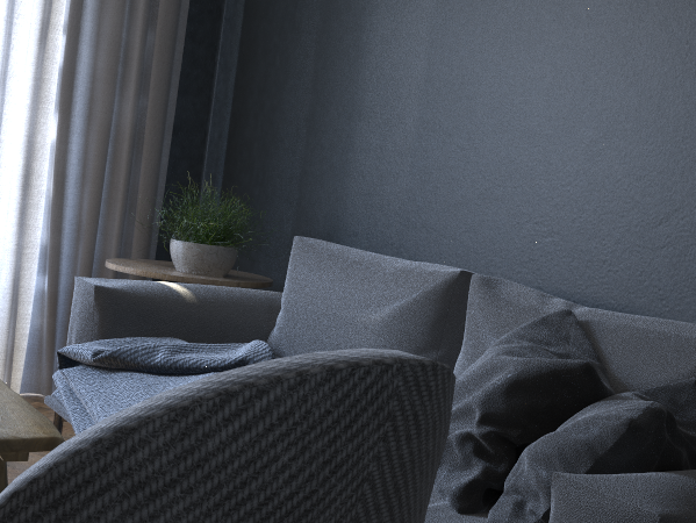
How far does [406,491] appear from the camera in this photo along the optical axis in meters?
0.80

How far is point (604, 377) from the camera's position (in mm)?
1962

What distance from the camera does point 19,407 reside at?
5.13ft

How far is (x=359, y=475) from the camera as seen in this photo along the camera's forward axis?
28.8 inches

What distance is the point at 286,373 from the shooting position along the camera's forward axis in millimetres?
676

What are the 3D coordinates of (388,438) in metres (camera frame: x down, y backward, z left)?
(0.13, -0.74, -0.03)

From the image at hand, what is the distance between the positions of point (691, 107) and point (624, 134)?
205 millimetres

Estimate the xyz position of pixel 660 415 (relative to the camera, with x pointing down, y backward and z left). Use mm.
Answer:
(235, -1561, -478)

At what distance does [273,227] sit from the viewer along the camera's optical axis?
401cm

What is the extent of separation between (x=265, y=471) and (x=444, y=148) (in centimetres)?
253

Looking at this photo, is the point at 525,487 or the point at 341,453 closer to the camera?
the point at 341,453

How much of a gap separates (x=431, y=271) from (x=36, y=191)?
1.98m

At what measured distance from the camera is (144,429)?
653 millimetres

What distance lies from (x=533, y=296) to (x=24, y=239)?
2341 millimetres

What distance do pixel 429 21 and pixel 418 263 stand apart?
2.97 feet

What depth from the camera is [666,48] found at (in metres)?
2.44

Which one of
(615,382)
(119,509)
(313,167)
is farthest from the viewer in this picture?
(313,167)

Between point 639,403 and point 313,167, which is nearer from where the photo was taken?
point 639,403

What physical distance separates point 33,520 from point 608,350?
1.56m

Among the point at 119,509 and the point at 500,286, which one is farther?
the point at 500,286

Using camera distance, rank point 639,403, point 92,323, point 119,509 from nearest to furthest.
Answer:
1. point 119,509
2. point 639,403
3. point 92,323

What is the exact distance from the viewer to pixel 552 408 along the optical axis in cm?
174

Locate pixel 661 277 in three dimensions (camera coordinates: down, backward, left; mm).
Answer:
(37, -2393, -736)
